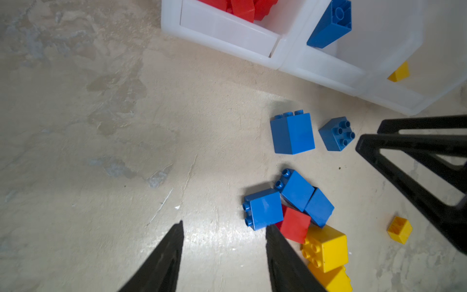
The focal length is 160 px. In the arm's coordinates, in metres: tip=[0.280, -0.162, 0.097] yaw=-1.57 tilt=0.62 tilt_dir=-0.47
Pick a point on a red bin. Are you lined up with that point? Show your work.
Red bin: at (227, 27)
Where the gripper would land, going straight down: (200, 199)
Error right in the image ~ 0.015 m
Error up in the image ~ 0.149 m
Image right, in the arm's axes = (cos(yaw), sin(yaw)) = (cos(-1.57), sin(-1.57)) = (0.001, -1.000)
Image up, in the arm's axes = (-sin(yaw), cos(yaw)) = (1.000, 0.001)
Move = error right * image right + error up * image up = 0.015 * (0.001, -1.000) + 0.149 * (1.000, 0.001) = (0.149, -0.015) m
Target = tip + move = (0.280, -0.162) + (0.149, -0.015) = (0.429, -0.177) m
Distance to move = sqrt(0.149**2 + (-0.015)**2) = 0.150 m
Lined up (within 0.02 m)? 0.150 >= 0.02, so no
